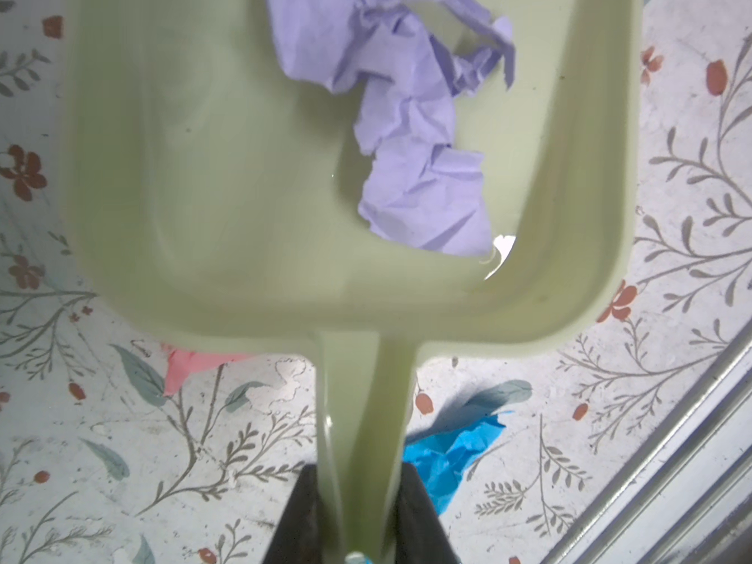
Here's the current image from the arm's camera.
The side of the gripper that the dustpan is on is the left.
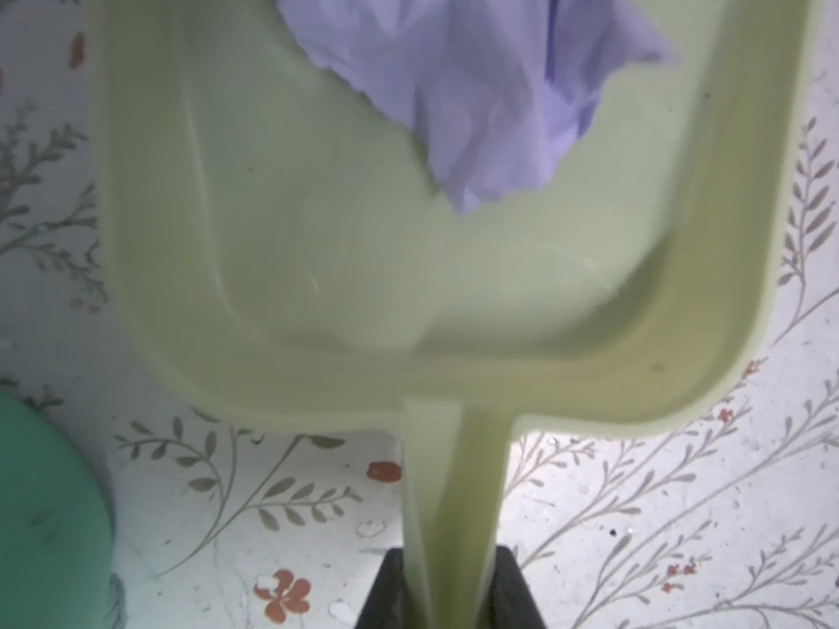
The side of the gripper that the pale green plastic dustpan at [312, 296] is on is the left.
